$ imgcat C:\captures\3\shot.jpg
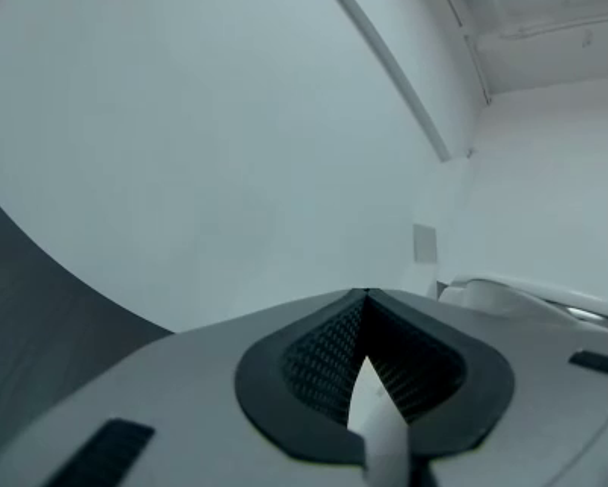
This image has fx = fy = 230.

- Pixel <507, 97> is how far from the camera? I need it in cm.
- 109.8 centimeters
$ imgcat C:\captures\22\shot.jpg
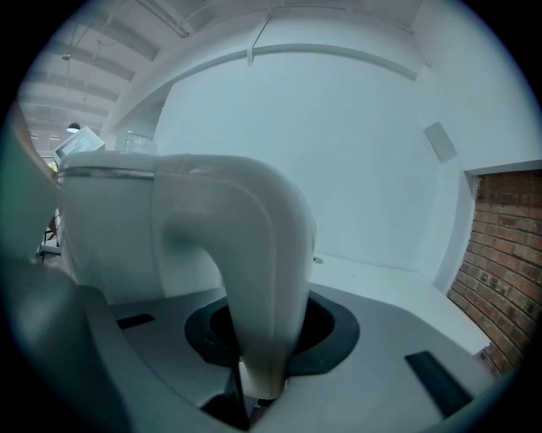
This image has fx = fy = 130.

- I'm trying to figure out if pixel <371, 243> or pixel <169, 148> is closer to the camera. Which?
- pixel <371, 243>
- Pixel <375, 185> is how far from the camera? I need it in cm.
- 53.7 centimeters
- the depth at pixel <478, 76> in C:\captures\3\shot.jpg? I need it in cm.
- 110.5 centimeters
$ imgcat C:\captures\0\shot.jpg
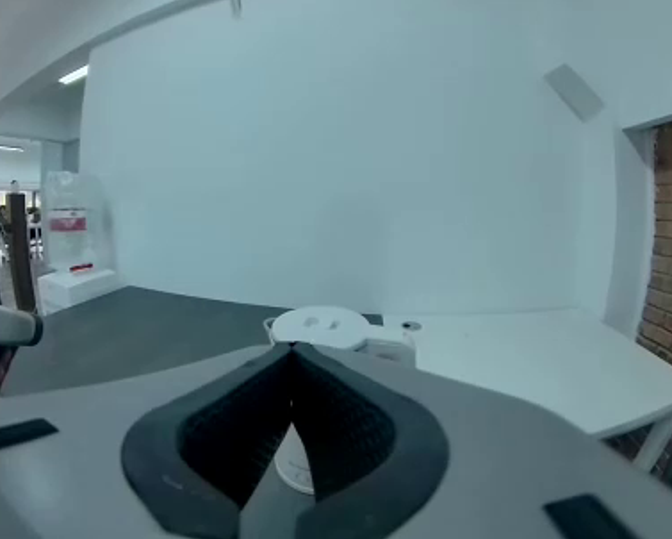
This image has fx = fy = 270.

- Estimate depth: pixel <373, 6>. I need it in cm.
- 71.7 centimeters
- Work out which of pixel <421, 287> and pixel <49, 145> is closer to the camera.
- pixel <421, 287>
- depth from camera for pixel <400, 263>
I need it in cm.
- 95.1 centimeters
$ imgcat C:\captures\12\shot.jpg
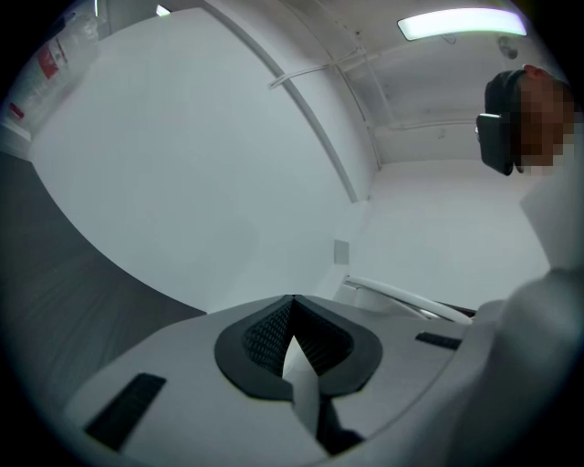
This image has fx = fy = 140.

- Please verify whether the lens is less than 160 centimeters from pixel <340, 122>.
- yes
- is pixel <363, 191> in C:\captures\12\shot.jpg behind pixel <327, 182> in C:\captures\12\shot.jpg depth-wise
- yes
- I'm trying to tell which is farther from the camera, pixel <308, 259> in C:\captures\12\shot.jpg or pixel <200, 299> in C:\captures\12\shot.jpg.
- pixel <308, 259> in C:\captures\12\shot.jpg
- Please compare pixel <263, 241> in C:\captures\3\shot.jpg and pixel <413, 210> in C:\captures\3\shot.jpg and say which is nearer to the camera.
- pixel <263, 241> in C:\captures\3\shot.jpg
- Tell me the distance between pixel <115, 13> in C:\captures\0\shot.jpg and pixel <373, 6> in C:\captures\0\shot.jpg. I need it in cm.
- 135.6 centimeters
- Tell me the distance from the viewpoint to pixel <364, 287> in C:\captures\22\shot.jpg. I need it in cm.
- 40.0 centimeters
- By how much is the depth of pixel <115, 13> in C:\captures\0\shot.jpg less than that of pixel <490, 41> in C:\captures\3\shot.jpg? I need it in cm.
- 18.2 centimeters
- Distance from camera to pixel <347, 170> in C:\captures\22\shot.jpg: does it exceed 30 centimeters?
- yes
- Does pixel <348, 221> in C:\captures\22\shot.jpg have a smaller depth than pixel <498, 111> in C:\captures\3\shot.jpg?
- yes
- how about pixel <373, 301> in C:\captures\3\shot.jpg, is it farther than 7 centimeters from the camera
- yes
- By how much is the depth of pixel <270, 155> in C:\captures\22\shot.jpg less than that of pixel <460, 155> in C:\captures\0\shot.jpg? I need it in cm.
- 19.5 centimeters
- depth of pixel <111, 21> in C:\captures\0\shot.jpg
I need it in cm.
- 72.1 centimeters
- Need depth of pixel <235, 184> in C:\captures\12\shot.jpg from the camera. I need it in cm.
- 60.9 centimeters
